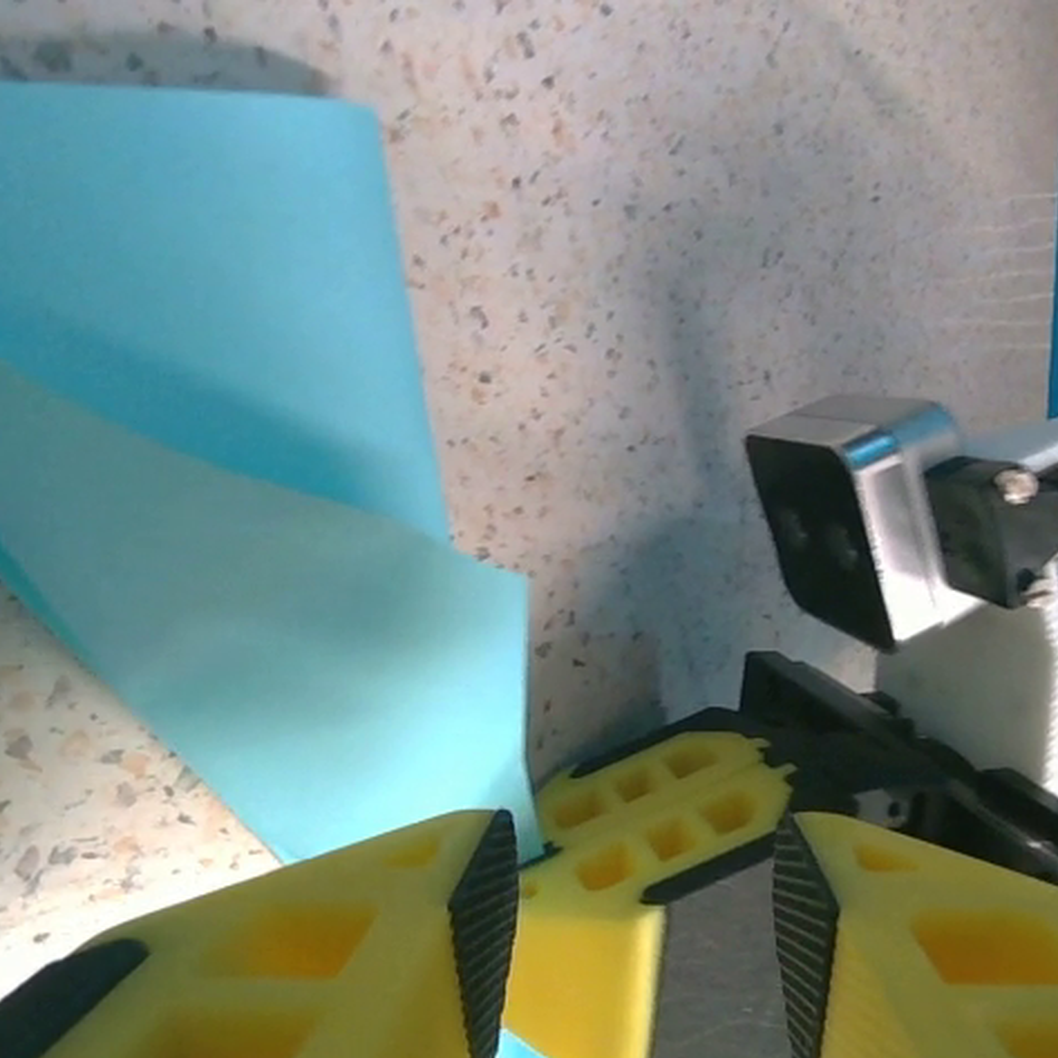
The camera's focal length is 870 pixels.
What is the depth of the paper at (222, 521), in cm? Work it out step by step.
Actual span ≈ 9.7 cm
Edge pixels: (207, 95), (233, 811)
Span in the image = sqrt((233 - 207)^2 + (811 - 95)^2) = 716 px
Distance from the camera = focal length * actual span / span in the image = 870 * 9.7 / 716 = 11.8 cm
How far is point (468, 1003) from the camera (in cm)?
7.2
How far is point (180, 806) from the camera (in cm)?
11.6
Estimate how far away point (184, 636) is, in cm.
11.4
